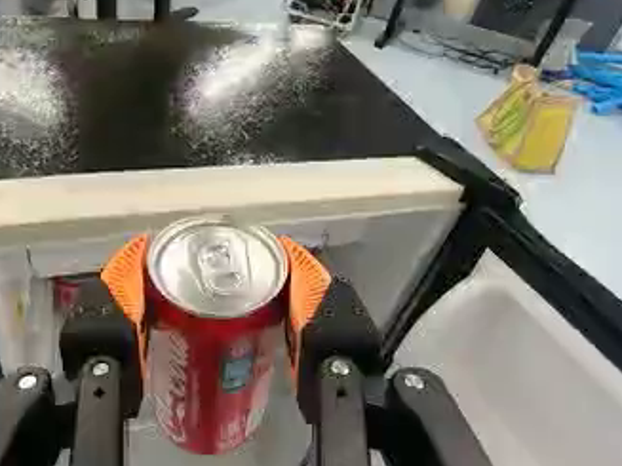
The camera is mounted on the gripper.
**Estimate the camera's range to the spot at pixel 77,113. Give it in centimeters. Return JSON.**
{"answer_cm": 37.6}

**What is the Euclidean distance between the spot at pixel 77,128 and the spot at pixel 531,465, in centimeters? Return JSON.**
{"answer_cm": 49.1}

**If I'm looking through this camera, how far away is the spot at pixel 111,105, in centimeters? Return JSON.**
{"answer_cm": 39.8}

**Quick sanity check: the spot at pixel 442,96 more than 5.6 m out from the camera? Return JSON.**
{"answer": false}

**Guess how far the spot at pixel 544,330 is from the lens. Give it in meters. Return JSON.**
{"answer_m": 0.406}

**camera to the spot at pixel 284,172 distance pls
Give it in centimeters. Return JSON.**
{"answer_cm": 39.1}

